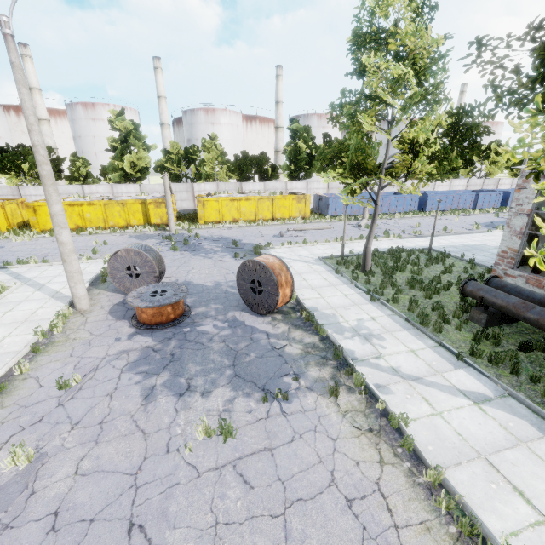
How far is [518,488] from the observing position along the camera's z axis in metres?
4.47

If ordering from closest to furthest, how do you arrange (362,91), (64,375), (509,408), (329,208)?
(509,408) → (64,375) → (362,91) → (329,208)

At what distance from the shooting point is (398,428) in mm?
5555

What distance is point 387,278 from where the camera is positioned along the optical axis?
1309 centimetres

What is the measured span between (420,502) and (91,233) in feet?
88.1

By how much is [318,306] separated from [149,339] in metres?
6.03

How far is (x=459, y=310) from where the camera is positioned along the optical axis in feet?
33.1

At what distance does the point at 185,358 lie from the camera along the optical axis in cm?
771

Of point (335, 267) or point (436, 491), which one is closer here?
point (436, 491)

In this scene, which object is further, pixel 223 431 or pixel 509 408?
pixel 509 408

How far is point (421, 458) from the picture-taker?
491cm

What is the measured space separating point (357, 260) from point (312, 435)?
1119 centimetres

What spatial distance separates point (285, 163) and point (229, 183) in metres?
10.2

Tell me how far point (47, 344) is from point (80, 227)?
19377 millimetres

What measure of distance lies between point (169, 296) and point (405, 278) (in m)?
10.0

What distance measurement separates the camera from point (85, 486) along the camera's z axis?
4566 millimetres

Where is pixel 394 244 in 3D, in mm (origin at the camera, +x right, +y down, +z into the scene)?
(8695, -1969, 19391)

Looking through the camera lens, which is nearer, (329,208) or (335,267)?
(335,267)

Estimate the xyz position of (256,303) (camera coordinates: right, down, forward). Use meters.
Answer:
(-0.58, 1.14, 9.97)

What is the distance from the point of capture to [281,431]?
552 cm

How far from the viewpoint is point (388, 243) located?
19625 millimetres

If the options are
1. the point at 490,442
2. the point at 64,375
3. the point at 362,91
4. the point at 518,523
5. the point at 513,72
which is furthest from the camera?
the point at 362,91

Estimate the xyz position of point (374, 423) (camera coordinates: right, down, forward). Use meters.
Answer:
(2.08, 3.10, 5.58)
